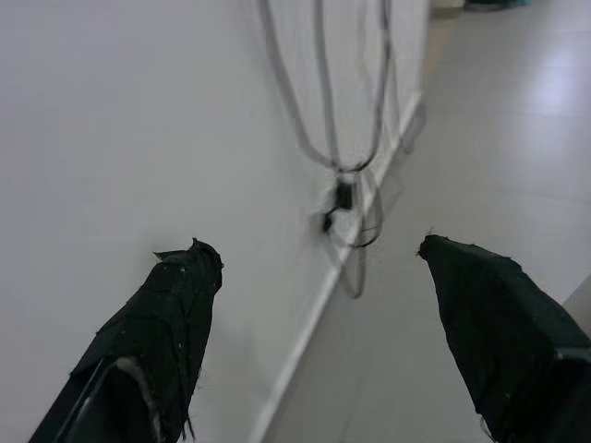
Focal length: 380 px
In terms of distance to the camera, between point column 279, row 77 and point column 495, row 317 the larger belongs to point column 279, row 77.
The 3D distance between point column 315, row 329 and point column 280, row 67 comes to 22.2in.
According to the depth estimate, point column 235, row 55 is 15.5in from the camera.
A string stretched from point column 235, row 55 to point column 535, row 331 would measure 15.6in.
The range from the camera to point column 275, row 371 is 28.5in.
